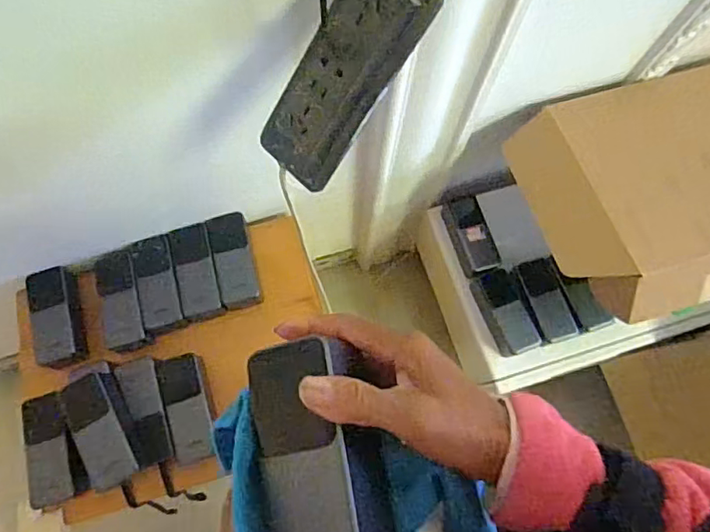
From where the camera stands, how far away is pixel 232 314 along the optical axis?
782 millimetres

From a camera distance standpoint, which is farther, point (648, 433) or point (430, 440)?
point (648, 433)

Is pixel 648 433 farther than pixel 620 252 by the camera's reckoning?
Yes

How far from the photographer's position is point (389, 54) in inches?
15.75

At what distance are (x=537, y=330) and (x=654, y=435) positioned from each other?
271 millimetres

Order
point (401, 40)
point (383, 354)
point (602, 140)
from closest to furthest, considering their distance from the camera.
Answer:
point (383, 354)
point (401, 40)
point (602, 140)

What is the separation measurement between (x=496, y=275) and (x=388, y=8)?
2.036 ft

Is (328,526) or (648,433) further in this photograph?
(648,433)

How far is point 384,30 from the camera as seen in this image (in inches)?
15.25

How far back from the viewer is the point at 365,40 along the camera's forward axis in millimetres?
391

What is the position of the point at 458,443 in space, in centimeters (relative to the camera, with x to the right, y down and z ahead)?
(5.0, 8.6, 29.2)

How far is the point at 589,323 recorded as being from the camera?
2.987 feet

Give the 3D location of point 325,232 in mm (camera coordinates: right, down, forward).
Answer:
(-66, -78, 1190)

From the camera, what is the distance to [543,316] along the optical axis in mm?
912

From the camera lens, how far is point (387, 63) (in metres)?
0.41

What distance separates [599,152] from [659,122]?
0.280 feet

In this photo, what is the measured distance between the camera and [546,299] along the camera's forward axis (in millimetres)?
913

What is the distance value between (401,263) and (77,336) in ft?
2.38

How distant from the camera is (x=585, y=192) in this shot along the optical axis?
732mm

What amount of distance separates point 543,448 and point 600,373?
0.80 meters

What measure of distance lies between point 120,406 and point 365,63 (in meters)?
0.54

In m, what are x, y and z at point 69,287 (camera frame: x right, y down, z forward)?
(-0.403, 0.028, 0.764)

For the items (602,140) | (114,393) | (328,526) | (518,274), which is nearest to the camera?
(328,526)
